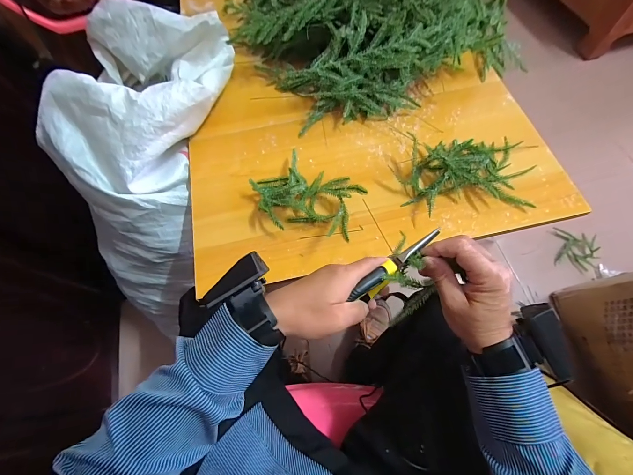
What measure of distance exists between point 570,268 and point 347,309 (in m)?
0.946

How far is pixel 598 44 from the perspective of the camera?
1179 mm

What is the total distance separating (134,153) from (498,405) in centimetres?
56.1

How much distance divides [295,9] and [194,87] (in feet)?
0.762

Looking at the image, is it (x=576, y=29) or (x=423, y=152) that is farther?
(x=576, y=29)

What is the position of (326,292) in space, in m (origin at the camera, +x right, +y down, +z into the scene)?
(0.009, 0.053, 0.296)

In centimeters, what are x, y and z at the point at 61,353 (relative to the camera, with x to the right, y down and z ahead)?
(-59.3, 27.0, 70.8)

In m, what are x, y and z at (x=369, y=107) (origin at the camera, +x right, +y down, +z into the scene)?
(0.092, -0.226, 0.529)

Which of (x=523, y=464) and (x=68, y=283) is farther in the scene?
(x=68, y=283)

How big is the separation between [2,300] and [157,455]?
1.941ft

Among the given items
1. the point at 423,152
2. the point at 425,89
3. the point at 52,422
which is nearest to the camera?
the point at 423,152

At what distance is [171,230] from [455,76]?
610mm

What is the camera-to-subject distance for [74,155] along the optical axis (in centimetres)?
46.8

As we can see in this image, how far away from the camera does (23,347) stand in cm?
63.1

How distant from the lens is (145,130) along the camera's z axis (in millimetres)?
445

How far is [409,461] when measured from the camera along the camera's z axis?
38.1cm

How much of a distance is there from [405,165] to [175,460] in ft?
1.570

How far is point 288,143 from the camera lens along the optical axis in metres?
0.536

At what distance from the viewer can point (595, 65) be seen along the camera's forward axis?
1444 mm

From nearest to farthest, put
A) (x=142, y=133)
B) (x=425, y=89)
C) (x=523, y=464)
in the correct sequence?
1. (x=523, y=464)
2. (x=142, y=133)
3. (x=425, y=89)

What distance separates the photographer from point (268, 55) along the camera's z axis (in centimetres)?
62.2

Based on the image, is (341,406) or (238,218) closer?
(238,218)

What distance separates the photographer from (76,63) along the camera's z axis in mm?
801
